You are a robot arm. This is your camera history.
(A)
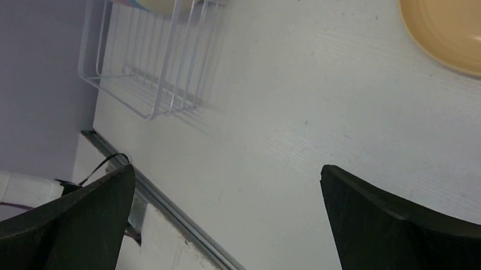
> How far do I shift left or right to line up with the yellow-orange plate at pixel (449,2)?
right by 9.0 inches
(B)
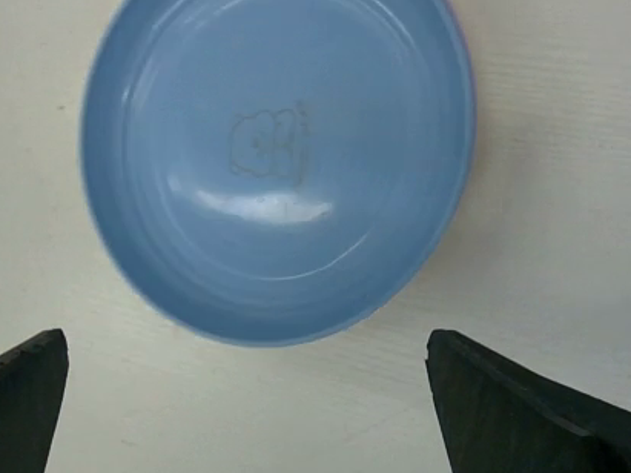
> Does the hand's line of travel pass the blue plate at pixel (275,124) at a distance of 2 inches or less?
no
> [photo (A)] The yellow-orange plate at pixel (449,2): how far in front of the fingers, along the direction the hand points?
~8.7 inches
